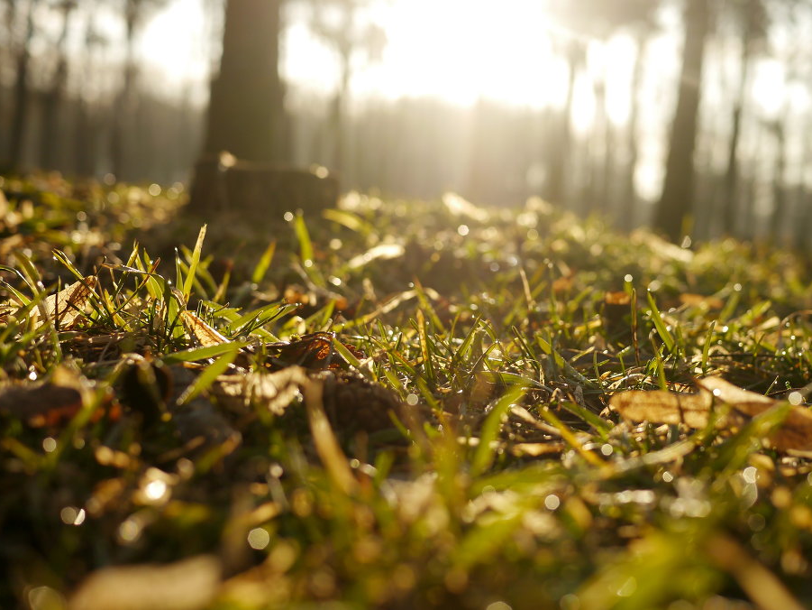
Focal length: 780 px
I want to know how far the cut log seen at (260,187) is from the camera. Answer: I'd estimate 7.1 feet.
I want to know how far the spot at (232,35) is from the camera. Answer: I'd estimate 9.2 feet.
I want to know how far the spot at (790,371) is from the camera. Answer: I'd estimate 4.0 feet.
I want to know how far the spot at (360,429) is from the camera. Answer: I'd estimate 3.1 feet.
I want to know how far the spot at (10,485) is from the camera. Answer: I'd estimate 2.5 feet.
Work out how far the cut log seen at (260,187) is from the spot at (790,371). Answer: About 5.1 feet apart.
